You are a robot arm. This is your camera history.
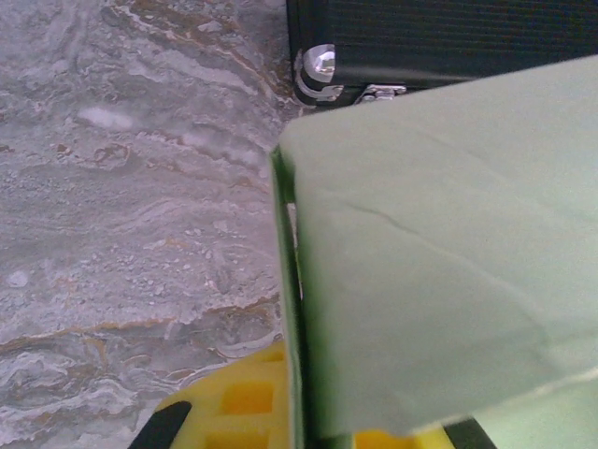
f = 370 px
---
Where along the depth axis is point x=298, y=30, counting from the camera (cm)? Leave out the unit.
22.1
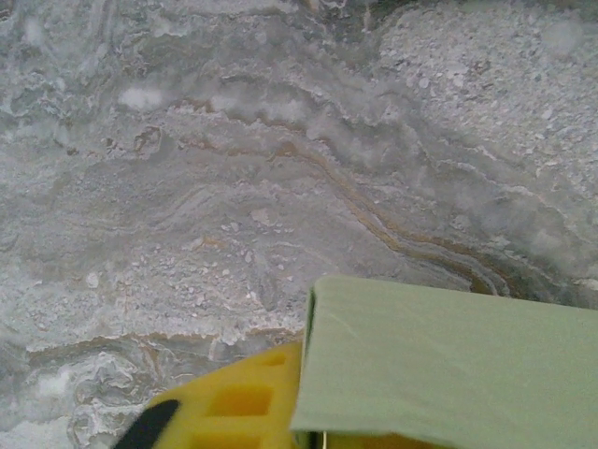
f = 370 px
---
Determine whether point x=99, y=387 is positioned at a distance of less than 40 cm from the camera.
yes
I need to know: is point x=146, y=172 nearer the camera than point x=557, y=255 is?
no
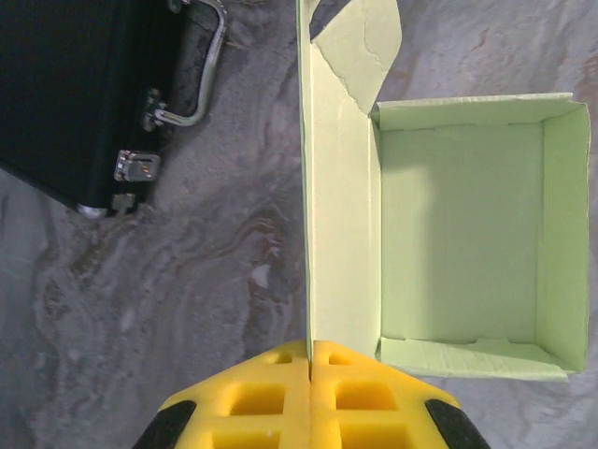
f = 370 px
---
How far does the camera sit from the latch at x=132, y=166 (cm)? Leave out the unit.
30.2
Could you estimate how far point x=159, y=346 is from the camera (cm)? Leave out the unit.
38.1
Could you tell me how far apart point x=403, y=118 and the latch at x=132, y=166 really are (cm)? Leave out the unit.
21.9
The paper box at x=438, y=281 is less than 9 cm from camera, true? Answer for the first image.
yes
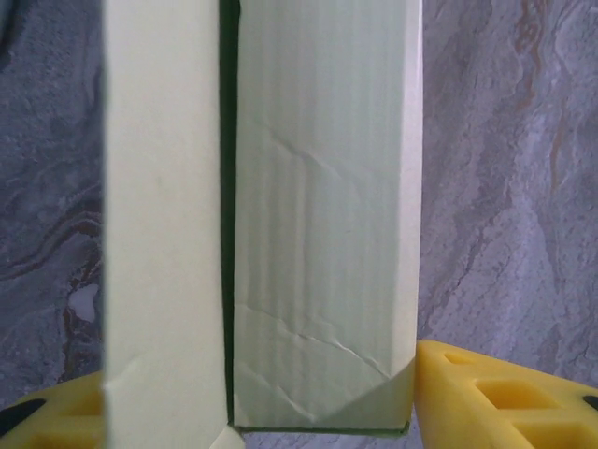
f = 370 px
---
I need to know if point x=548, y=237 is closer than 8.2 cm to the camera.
no
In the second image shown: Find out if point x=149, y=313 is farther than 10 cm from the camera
yes
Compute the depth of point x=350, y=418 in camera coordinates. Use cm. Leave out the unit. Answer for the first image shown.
5.7
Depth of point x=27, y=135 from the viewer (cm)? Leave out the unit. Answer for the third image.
31.2
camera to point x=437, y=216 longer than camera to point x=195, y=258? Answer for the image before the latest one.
no
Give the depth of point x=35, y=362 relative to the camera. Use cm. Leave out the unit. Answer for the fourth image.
20.9
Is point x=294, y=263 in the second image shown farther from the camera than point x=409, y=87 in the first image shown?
no
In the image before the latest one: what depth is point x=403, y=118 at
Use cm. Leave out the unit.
21.6
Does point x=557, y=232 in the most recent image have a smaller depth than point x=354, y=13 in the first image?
yes
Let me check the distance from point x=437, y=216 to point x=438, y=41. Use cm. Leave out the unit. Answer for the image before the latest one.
11.6
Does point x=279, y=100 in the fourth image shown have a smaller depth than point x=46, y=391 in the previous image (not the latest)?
yes
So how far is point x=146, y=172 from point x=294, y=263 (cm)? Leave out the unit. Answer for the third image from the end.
10.4
